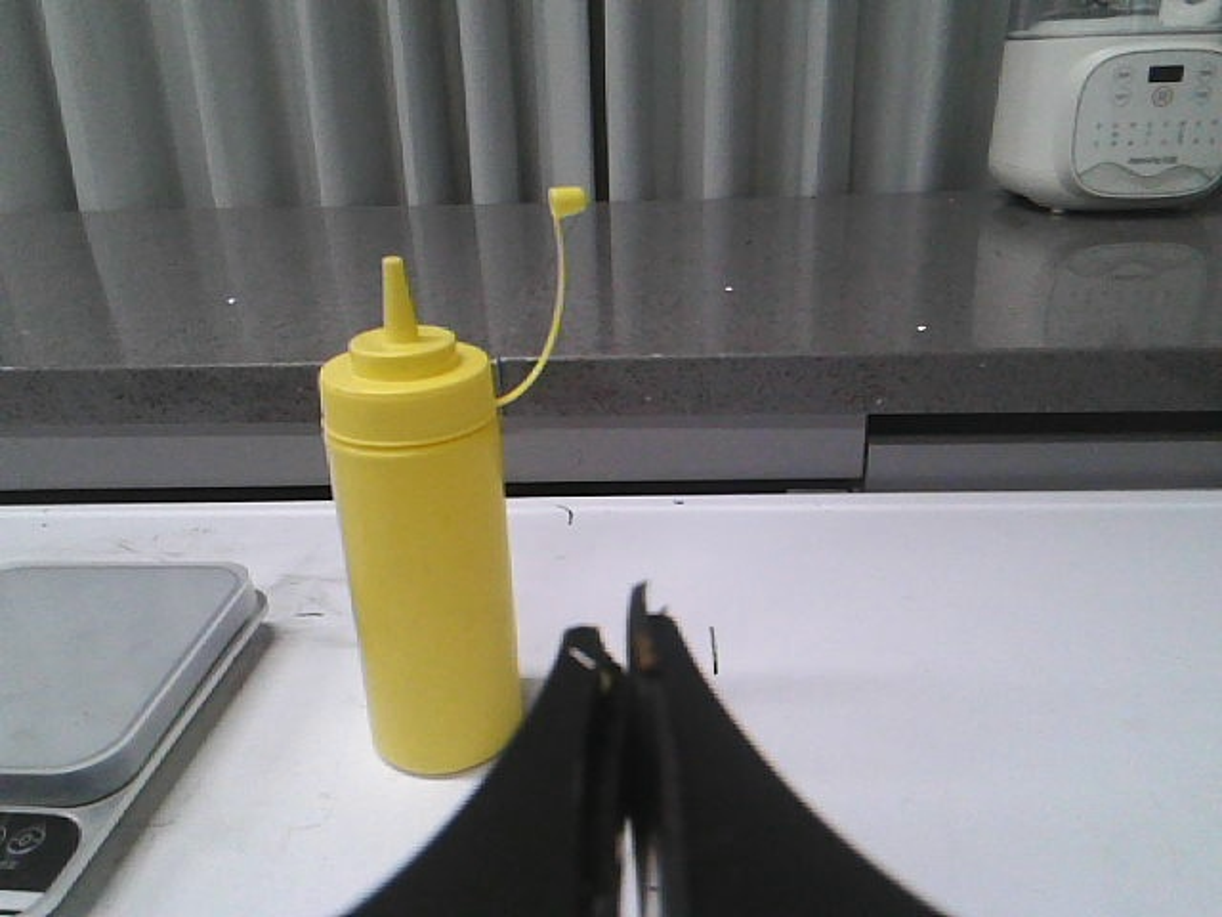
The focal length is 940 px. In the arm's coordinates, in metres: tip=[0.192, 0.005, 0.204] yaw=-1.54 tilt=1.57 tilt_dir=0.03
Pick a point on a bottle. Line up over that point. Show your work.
Bottle: at (419, 554)
Spot straight below the gripper: below the picture
Gap right in the picture ≈ -0.078 m
Gap up in the picture ≈ 0.200 m
Picture right, in the arm's axes = (cos(yaw), sin(yaw)) = (cos(-1.54), sin(-1.54)) = (0.031, -1.000)
Picture up, in the arm's axes = (-sin(yaw), cos(yaw)) = (1.000, 0.031)
Move = gap right * picture right + gap up * picture up = -0.078 * (0.031, -1.000) + 0.200 * (1.000, 0.031) = (0.198, 0.084) m
Goal = tip + move = (0.192, 0.005) + (0.198, 0.084) = (0.390, 0.089) m
Length of the move = sqrt(0.198^2 + 0.084^2) = 0.215 m
Lined up already (within 0.02 m)? 0.215 >= 0.02, so no
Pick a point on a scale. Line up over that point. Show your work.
Scale: at (105, 679)
Spot straight below the gripper: below the picture
Gap right in the picture ≈ -0.220 m
Gap up in the picture ≈ 0.226 m
Picture right, in the arm's axes = (cos(yaw), sin(yaw)) = (cos(-1.54), sin(-1.54)) = (0.031, -1.000)
Picture up, in the arm's axes = (-sin(yaw), cos(yaw)) = (1.000, 0.031)
Move = gap right * picture right + gap up * picture up = -0.220 * (0.031, -1.000) + 0.226 * (1.000, 0.031) = (0.219, 0.227) m
Goal = tip + move = (0.192, 0.005) + (0.219, 0.227) = (0.411, 0.232) m
Length of the move = sqrt(0.219^2 + 0.227^2) = 0.315 m
Lined up already (within 0.02 m)? 0.315 >= 0.02, so no
